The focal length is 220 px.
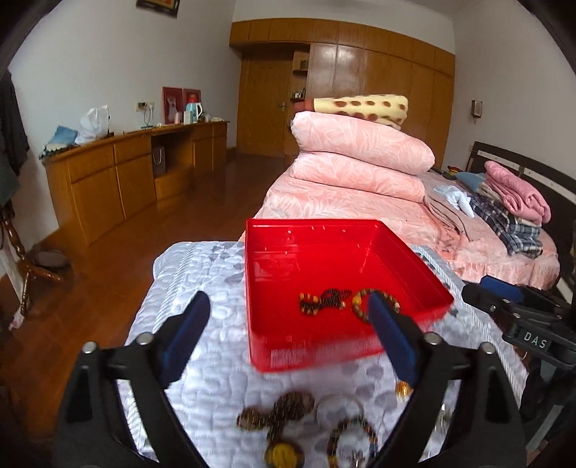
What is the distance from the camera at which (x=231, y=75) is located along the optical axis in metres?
2.949

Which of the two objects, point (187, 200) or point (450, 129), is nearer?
point (187, 200)

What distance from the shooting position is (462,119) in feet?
6.961

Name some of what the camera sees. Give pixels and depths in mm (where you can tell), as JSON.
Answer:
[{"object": "red plastic box", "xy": [259, 274], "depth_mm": 336}, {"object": "brown bead bracelet", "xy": [357, 305]}, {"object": "dark beaded bracelet", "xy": [324, 301]}, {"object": "thin ring bangle", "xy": [338, 404]}, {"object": "cloth", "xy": [201, 274], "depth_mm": 319}, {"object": "wooden sideboard", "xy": [118, 173], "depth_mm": 1108}]

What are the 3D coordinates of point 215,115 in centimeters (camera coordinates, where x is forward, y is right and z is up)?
(291.9, -114.1, 187.1)

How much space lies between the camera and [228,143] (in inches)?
140.07

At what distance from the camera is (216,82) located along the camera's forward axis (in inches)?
103.16

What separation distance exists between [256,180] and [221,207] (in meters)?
0.839

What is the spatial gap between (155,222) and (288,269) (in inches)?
55.32

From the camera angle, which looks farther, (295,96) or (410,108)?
(295,96)

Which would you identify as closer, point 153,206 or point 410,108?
point 153,206

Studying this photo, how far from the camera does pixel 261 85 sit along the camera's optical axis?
10.699 ft

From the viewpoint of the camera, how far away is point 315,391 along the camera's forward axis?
0.184 meters

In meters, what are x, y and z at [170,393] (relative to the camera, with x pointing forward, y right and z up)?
(0.155, -0.118, -0.156)

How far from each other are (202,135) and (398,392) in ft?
8.120

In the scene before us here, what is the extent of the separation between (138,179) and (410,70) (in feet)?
12.187

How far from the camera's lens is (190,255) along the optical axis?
0.358 m

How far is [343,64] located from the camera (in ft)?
8.073
